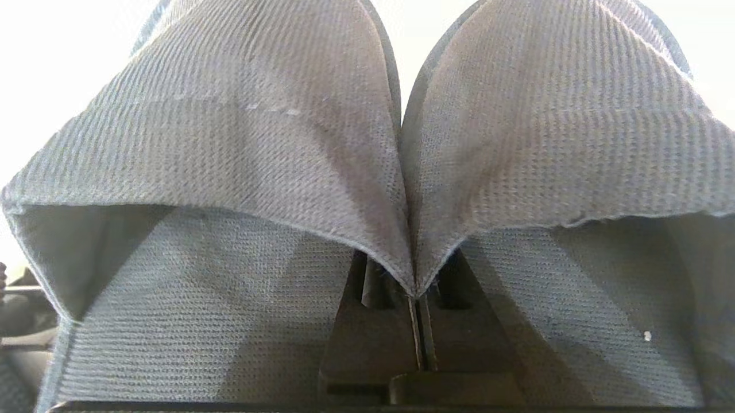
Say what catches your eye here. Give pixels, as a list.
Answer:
- blue-grey slippers [259, 144]

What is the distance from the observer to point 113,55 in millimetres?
389

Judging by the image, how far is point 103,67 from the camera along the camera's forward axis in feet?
1.291
